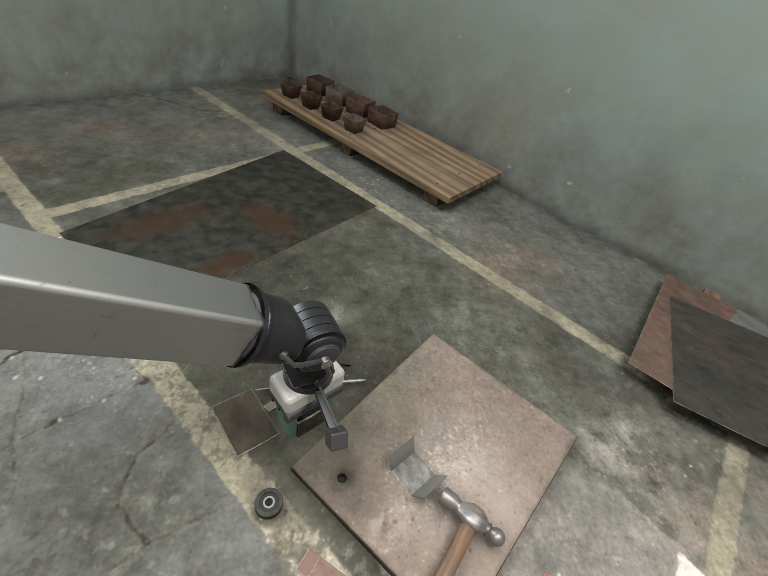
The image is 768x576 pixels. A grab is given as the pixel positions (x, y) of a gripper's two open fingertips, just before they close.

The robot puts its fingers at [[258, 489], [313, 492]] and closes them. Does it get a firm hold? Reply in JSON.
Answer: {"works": false, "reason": "slips"}

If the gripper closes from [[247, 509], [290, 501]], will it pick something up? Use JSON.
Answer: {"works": true}

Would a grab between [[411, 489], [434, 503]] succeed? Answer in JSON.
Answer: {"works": true}

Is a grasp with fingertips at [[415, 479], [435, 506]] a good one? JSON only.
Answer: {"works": true}

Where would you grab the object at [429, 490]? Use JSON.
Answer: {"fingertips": [[420, 480], [436, 499]]}

